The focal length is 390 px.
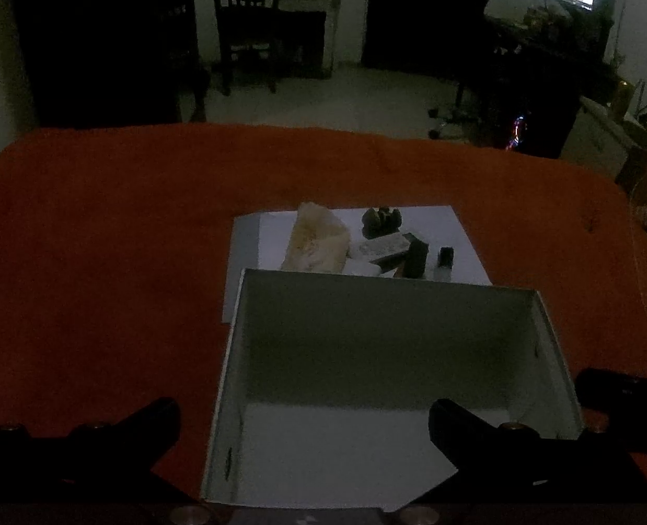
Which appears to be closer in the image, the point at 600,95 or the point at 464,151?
the point at 464,151

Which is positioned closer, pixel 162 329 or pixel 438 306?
pixel 438 306

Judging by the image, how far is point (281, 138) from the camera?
0.963 meters

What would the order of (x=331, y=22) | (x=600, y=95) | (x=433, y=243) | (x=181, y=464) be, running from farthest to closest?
1. (x=331, y=22)
2. (x=600, y=95)
3. (x=433, y=243)
4. (x=181, y=464)

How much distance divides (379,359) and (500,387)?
171 mm

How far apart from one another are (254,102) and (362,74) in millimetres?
1066

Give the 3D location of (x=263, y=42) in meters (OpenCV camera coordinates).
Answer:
(-0.417, -1.672, 2.600)

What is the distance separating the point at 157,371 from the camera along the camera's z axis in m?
0.472

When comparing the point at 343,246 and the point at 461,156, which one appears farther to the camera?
the point at 461,156

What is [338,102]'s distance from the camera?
101.46 inches

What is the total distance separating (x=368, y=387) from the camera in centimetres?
45.8

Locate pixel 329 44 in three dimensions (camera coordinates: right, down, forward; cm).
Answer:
(6.9, -176.4, 281.3)

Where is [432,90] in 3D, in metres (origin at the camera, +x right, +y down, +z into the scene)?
(0.880, -1.408, 2.888)

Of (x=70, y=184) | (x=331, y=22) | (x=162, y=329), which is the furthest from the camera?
(x=331, y=22)

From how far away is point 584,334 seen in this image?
0.536 m

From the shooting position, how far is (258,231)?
687 mm

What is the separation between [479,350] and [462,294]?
4.61 inches

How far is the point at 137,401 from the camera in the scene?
1.423 feet

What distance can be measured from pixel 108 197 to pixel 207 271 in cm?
37.5

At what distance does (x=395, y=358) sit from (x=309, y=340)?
0.114 metres

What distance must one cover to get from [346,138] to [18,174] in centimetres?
91.0

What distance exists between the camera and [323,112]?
7.989 ft

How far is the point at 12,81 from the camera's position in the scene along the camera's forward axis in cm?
115.7
